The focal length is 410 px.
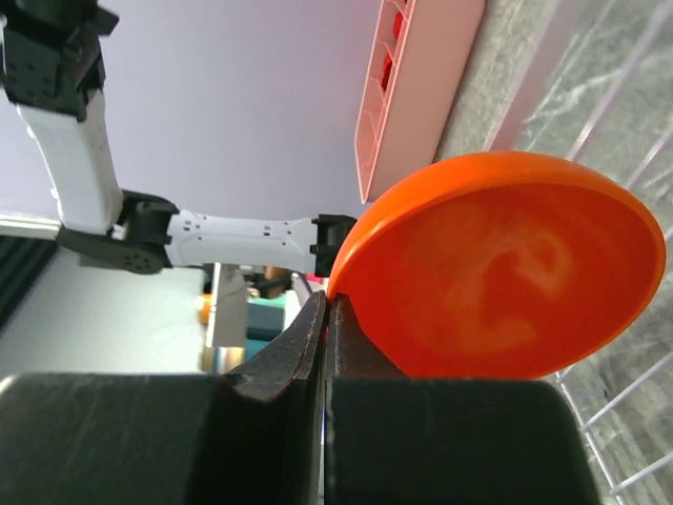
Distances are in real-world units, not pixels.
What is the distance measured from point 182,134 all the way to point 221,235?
13.82 inches

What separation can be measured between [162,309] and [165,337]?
0.216 m

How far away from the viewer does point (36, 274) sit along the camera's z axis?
111.13 inches

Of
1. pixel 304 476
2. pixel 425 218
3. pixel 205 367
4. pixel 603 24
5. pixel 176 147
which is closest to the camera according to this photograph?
pixel 304 476

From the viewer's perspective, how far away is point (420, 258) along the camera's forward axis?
0.590ft

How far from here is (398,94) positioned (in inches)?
19.73

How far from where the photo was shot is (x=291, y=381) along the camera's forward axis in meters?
0.070

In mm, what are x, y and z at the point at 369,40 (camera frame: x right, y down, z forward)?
(42, -349, 686)

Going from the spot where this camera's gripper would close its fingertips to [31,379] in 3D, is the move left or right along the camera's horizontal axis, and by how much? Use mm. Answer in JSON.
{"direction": "left", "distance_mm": 21}

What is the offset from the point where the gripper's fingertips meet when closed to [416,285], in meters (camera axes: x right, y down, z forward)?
(0.038, -0.003, 0.036)

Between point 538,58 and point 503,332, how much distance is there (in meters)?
0.271

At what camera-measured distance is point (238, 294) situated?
1.119 metres

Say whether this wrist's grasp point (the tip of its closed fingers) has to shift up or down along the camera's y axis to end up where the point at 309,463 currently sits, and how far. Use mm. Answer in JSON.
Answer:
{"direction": "down", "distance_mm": 19}

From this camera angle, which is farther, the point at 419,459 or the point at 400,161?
the point at 400,161

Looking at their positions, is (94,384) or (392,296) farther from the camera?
(392,296)

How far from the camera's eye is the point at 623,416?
0.224 metres

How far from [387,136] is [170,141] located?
18.52 inches

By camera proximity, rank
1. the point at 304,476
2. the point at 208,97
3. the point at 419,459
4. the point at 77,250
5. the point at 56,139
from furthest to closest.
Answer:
the point at 208,97
the point at 77,250
the point at 56,139
the point at 304,476
the point at 419,459

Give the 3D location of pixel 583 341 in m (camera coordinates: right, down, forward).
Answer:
(0.098, 0.037, 0.168)

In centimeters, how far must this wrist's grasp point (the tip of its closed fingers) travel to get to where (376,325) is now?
4.1

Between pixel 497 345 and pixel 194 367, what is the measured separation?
2808mm

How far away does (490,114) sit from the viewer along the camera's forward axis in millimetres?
423

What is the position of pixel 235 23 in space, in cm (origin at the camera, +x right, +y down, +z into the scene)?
(-17.6, -36.4, 66.0)

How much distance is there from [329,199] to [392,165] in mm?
346

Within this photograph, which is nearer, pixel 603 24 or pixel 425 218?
pixel 425 218

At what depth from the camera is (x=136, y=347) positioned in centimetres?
268.7

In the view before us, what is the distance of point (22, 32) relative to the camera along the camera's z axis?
306 mm
